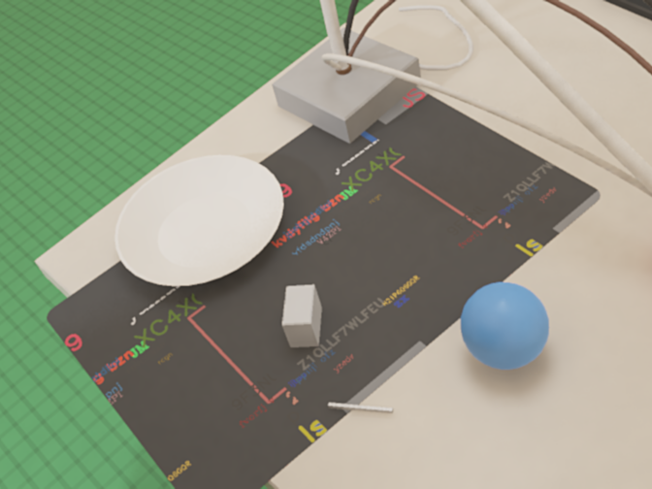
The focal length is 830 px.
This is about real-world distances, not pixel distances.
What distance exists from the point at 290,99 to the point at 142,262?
0.241 meters

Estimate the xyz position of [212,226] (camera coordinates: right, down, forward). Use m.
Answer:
(-0.111, -0.018, 0.811)

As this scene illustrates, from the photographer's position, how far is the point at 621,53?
34.24 inches

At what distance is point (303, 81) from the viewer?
882mm

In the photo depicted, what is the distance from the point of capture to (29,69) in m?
2.361

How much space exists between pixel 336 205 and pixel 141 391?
254mm

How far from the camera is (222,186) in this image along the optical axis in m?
0.840

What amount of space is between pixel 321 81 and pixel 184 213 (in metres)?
0.201

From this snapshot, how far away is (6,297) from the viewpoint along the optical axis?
1796 mm

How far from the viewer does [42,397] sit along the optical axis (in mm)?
1605

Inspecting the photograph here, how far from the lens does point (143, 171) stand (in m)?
1.982

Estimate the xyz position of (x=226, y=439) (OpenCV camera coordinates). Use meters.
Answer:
(-0.079, 0.155, 0.661)

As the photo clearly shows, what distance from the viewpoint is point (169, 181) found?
844mm

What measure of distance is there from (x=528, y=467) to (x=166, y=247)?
394mm

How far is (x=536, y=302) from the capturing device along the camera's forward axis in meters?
0.625

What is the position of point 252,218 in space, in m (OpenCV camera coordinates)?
(-0.071, -0.025, 0.806)
